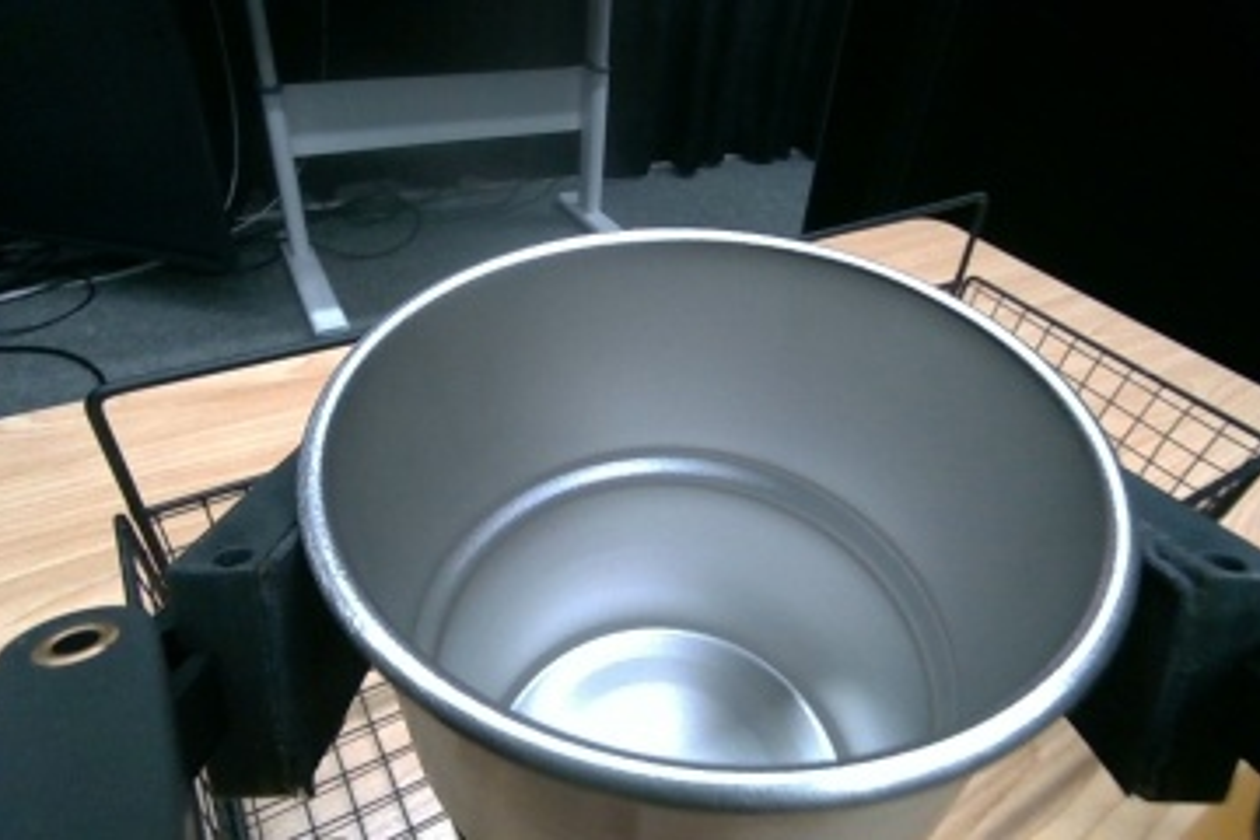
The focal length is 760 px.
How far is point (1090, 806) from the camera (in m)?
0.250
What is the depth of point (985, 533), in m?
0.081
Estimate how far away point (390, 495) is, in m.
0.080
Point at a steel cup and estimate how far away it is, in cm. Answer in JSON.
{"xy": [715, 526], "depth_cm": 10.9}
